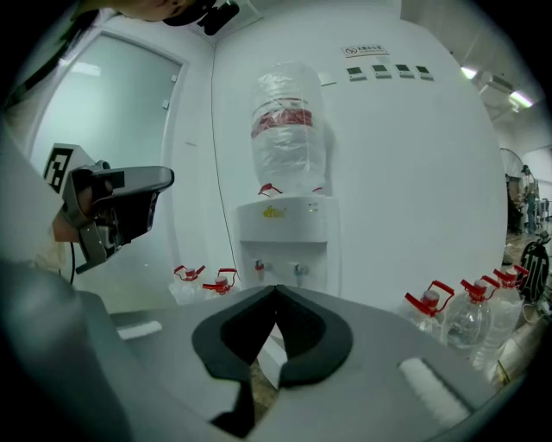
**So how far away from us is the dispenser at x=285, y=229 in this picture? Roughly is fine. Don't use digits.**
thirty-one centimetres

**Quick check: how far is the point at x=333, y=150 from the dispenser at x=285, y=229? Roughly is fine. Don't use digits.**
forty-four centimetres

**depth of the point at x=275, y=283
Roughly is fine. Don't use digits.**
thirty-eight centimetres

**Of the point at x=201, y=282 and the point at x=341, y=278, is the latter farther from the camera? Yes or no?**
no

